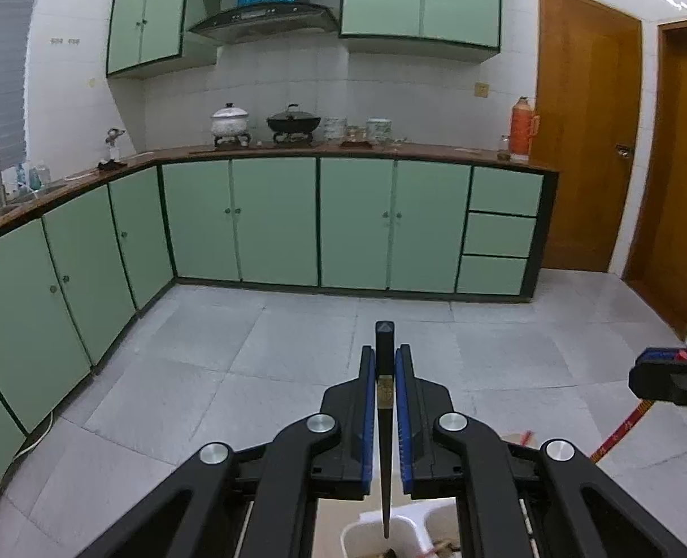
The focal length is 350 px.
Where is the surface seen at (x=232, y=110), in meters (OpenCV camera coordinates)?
(-0.655, -0.942, 1.737)

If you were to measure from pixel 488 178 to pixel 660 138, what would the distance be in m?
1.562

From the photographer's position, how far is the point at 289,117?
5.454 feet

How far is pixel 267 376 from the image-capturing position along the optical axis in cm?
135.1

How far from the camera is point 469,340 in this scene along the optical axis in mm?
1534

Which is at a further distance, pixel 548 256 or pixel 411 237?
pixel 548 256

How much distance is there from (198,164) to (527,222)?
1.742 metres

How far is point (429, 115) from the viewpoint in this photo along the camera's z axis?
1.885 metres

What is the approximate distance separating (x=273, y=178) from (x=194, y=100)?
1059 mm

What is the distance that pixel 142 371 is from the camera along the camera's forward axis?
4.310ft

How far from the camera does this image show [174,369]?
135.0 cm

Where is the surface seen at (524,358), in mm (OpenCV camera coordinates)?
(808, 372, 1387)

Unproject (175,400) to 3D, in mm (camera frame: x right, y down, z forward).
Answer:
(-667, 474, 1193)

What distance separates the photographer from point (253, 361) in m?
1.431

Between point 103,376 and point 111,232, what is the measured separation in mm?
661

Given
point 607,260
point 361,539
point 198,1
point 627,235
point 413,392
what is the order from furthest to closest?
point 607,260 > point 627,235 > point 198,1 > point 361,539 > point 413,392

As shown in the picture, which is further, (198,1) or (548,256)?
(548,256)

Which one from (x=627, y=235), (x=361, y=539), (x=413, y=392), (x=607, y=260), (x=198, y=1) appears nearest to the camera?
(x=413, y=392)

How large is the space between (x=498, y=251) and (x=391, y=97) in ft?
3.627

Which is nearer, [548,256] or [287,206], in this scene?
[287,206]

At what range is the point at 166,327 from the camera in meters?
1.620

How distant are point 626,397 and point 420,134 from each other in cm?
183.2

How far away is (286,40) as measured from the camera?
1772 mm
